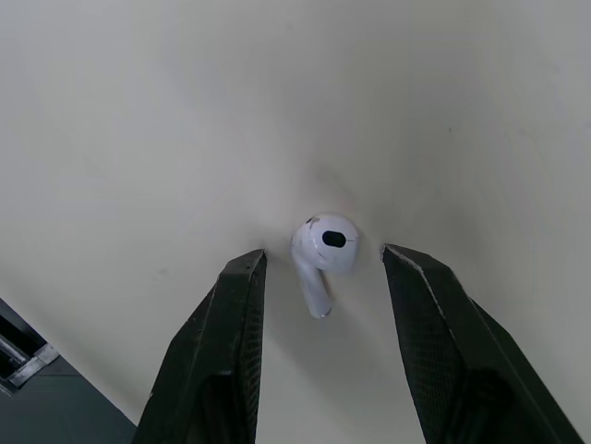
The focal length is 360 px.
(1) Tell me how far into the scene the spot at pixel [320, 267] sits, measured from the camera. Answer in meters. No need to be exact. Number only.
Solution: 0.10
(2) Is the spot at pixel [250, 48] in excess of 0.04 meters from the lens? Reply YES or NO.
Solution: YES
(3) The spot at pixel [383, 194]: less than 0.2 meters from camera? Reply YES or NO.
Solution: YES
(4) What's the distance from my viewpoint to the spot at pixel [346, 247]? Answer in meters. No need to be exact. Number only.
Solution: 0.10
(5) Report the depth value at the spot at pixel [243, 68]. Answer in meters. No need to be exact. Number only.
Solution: 0.09
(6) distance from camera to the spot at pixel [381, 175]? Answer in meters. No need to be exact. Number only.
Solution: 0.10
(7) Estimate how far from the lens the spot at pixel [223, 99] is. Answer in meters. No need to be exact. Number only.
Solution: 0.09
